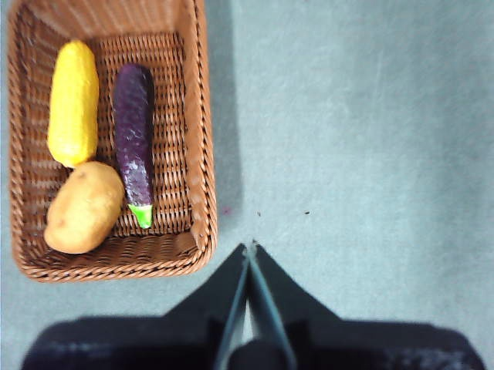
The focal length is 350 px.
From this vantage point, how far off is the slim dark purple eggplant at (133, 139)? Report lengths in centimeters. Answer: roughly 33.9 centimeters
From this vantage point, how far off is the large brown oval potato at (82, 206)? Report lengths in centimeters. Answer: roughly 31.5 centimeters
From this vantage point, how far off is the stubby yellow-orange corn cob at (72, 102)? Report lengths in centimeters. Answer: roughly 33.9 centimeters
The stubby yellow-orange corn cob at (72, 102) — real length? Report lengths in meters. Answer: roughly 0.130 meters
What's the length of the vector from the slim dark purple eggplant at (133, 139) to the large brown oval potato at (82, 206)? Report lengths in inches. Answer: roughly 3.1 inches
